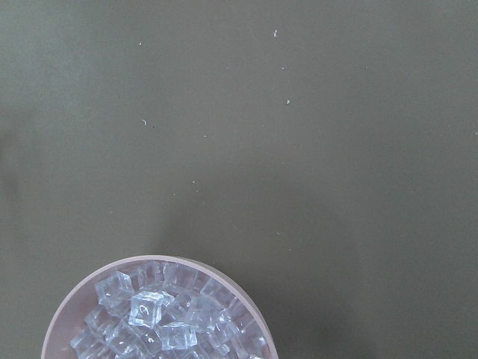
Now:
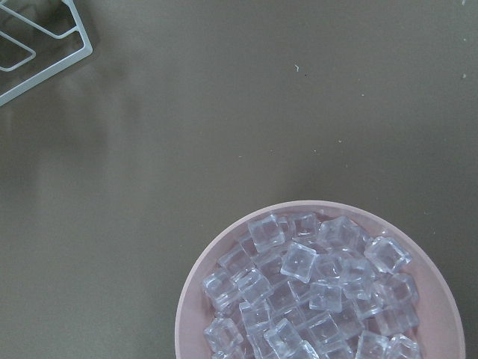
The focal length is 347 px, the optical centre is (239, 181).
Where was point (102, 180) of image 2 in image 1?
out of view
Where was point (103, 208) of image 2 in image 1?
[2, 280]
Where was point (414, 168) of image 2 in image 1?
[261, 194]
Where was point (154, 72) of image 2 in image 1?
[24, 148]
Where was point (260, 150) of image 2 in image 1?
[127, 202]
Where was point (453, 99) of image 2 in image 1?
[283, 125]
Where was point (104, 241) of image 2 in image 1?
[8, 311]
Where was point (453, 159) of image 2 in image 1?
[293, 179]
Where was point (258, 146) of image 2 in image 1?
[124, 199]
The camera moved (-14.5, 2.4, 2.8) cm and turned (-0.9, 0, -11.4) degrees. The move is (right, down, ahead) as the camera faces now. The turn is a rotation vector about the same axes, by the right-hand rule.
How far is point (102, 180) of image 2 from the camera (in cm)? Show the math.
Same point in image 1: out of view, so can't triangulate
Depth by eye ≈ 37.8 cm
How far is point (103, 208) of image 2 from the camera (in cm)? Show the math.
Same point in image 1: (2, 280)
Lens distortion: small
Corrected for the turn = (2, 280) rotated by (0.9, 0, 11.4) degrees = (-12, 226)
Disparity in x = -12 - 103 = -115 px
Pixels from centre = -12 - 239 = -251 px
Depth = (focal length × move right - pixels from centre × move ahead) / disparity = (347 × (-14.5) - (-251) × 2.8) / (-115) = (-5031.5 - (-702.8)) / (-115) = -4328.7 / (-115) = 37.6 cm
